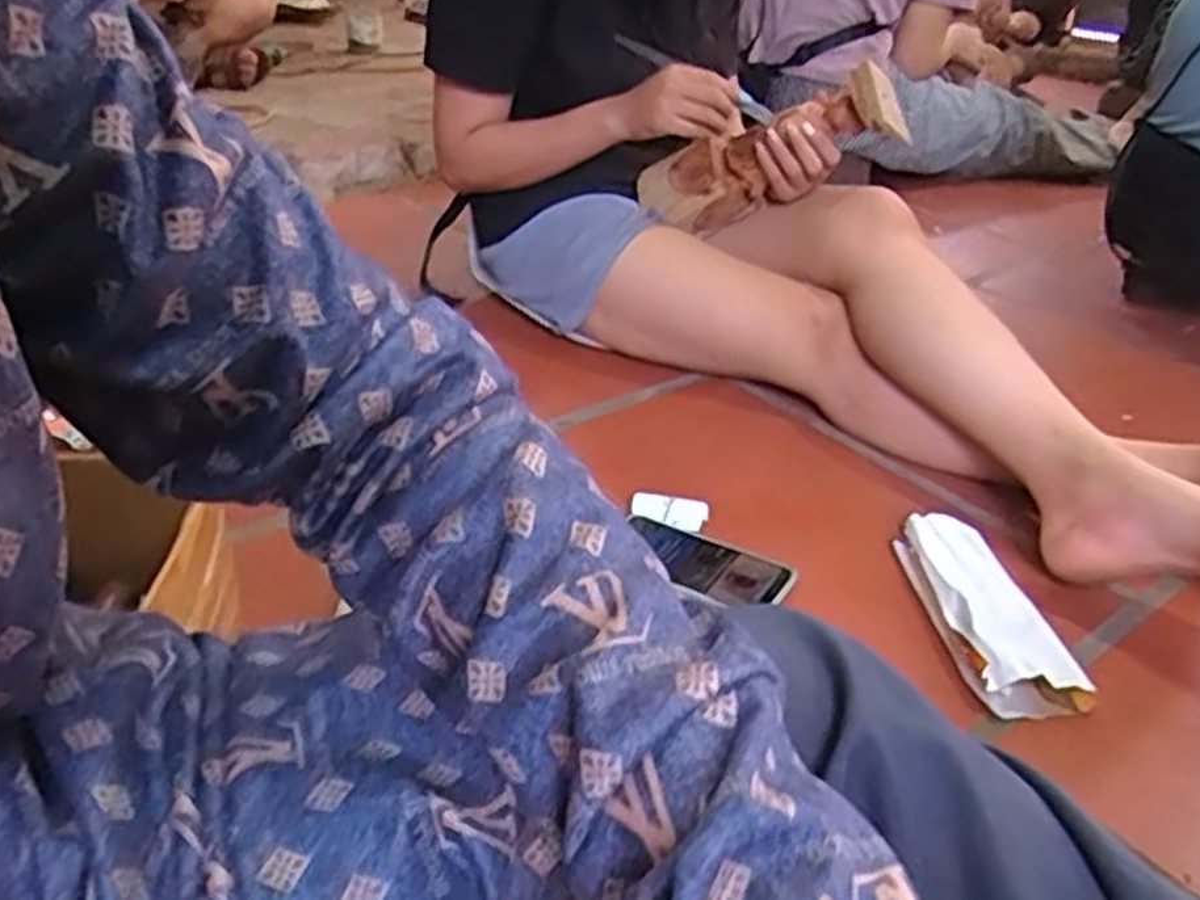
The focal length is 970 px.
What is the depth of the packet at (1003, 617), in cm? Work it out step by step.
Opposite edges: (904, 519), (1056, 717)
Real size: about 20.0 cm
Size in the image = sqrt((1056 - 904)^2 + (717 - 519)^2) = 250 px
Depth = focal length * real size / size in the image = 970 * 20.0 / 250 = 77.6 cm
